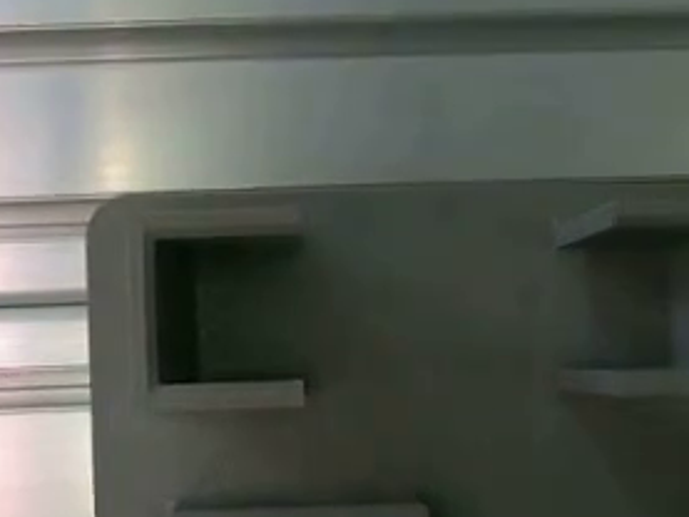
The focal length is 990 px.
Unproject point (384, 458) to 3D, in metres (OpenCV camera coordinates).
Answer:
(0.009, 0.046, 0.225)

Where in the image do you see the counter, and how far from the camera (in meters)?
[247,108], 0.235 meters

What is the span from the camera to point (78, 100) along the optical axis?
0.232 meters

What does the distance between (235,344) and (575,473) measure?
85 millimetres

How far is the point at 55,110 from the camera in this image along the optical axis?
0.231 m

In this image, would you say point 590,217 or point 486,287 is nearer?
point 590,217

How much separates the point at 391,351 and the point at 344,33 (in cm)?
7.6

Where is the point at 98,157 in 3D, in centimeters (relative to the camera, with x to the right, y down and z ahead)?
(-5.8, -2.3, 23.1)

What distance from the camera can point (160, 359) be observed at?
18.7 centimetres

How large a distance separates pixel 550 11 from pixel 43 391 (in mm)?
150

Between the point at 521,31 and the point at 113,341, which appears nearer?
the point at 113,341

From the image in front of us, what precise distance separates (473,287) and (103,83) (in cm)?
9.8

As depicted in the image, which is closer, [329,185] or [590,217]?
[590,217]

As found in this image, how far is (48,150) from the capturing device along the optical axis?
0.230 metres

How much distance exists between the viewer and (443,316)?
229 mm

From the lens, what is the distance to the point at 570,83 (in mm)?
241

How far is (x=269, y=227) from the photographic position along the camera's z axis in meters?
0.192

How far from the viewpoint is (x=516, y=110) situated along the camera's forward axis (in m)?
0.239
